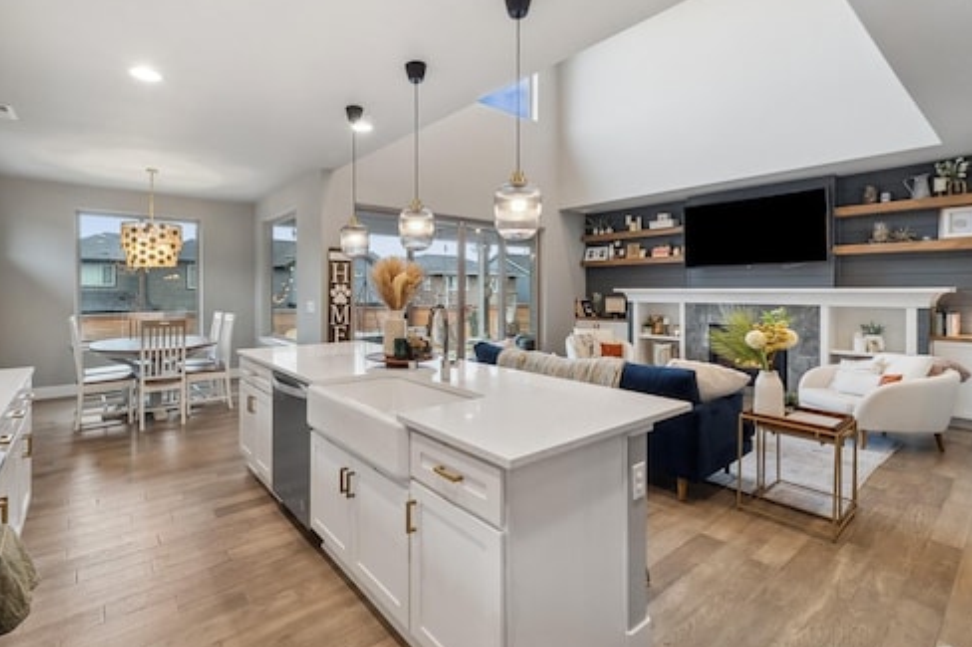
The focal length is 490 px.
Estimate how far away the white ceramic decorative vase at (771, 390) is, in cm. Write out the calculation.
Edges: (769, 370), (769, 416)
Real size ≈ 28.3 cm
Size in pixels = 416 - 370 = 46 px
Depth = focal length × real size / size in pixels = 490 × 28.3 / 46 = 301.5 cm
